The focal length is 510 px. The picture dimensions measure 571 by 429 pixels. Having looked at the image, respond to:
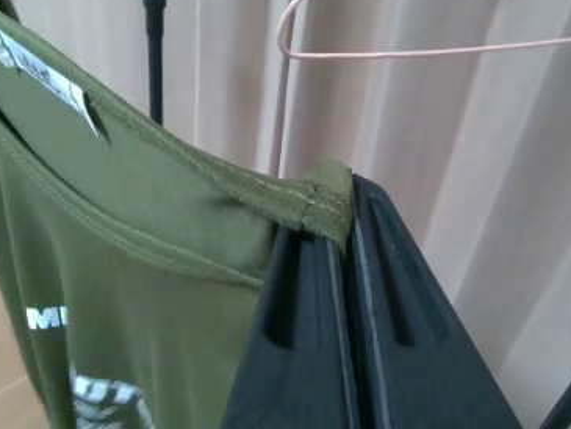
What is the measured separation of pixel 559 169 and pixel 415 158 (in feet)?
0.605

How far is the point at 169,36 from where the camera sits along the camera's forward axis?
903 millimetres

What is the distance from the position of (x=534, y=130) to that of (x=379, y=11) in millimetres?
245

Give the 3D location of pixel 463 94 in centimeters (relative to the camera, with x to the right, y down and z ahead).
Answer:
(22.1, -14.8, 62.8)

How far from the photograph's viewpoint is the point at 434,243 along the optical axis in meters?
0.775

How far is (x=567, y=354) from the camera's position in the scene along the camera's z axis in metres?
0.718

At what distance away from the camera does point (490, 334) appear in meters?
0.798

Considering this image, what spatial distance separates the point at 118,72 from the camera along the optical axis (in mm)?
1065

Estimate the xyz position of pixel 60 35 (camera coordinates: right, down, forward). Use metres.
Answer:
(-0.504, -0.402, 1.156)

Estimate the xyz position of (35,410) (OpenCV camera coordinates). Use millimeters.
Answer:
(-515, 405, 1067)

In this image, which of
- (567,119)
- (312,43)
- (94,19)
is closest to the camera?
(567,119)

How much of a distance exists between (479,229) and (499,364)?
0.244 m

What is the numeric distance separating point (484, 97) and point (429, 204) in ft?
0.576

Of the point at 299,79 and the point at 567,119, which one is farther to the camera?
the point at 299,79

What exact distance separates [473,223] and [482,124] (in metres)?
0.152

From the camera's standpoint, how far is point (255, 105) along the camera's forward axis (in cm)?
85.9

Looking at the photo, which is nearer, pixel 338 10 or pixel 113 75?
pixel 338 10

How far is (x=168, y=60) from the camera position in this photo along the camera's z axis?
0.935 m

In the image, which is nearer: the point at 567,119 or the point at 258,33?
the point at 567,119

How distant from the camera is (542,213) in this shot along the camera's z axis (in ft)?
2.130

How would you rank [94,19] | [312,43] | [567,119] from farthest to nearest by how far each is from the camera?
[94,19] > [312,43] > [567,119]

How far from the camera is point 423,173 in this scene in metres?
0.717

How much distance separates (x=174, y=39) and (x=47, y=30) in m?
0.463
